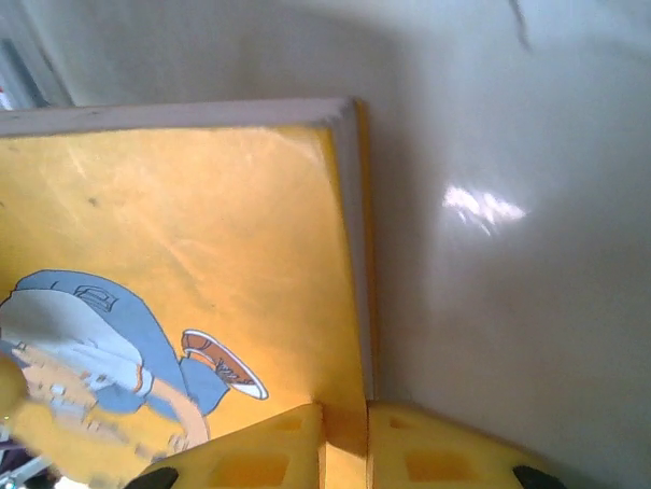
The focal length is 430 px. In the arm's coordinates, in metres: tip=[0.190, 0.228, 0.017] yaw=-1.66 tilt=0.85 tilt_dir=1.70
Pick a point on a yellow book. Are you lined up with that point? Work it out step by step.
Yellow book: pixel (195, 215)
Where the gripper would land if it went straight down: (347, 423)
Offset right in the picture ≈ -0.019 m
Offset up in the picture ≈ 0.049 m
Picture right, in the arm's axes = (cos(yaw), sin(yaw)) = (cos(-1.66), sin(-1.66)) = (-0.089, -0.996)
Picture up, in the arm's axes = (-sin(yaw), cos(yaw)) = (0.996, -0.089)
Move = offset right · picture right + offset up · picture up = -0.019 · (-0.089, -0.996) + 0.049 · (0.996, -0.089) = (0.050, 0.015) m
Goal = tip + move = (0.190, 0.228) + (0.050, 0.015) = (0.240, 0.243) m
Distance to move = √(0.050² + 0.015²) = 0.052 m
Lined up (within 0.02 m)? 0.052 ≥ 0.02, so no
